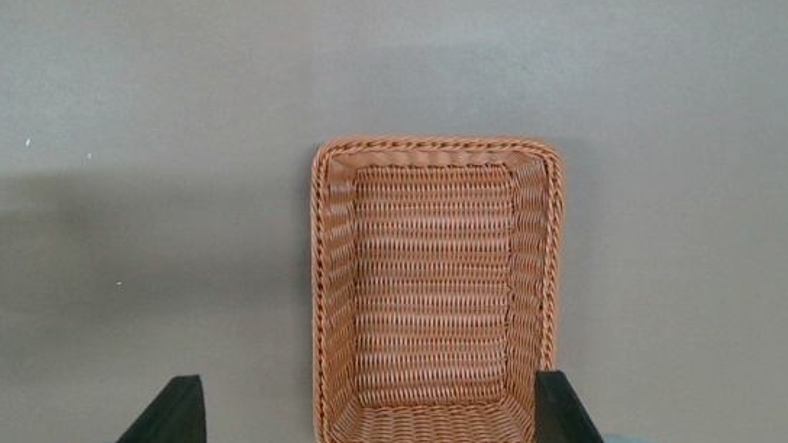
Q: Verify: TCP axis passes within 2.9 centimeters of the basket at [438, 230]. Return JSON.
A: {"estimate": false}
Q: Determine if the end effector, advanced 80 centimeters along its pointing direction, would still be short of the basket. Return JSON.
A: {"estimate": false}
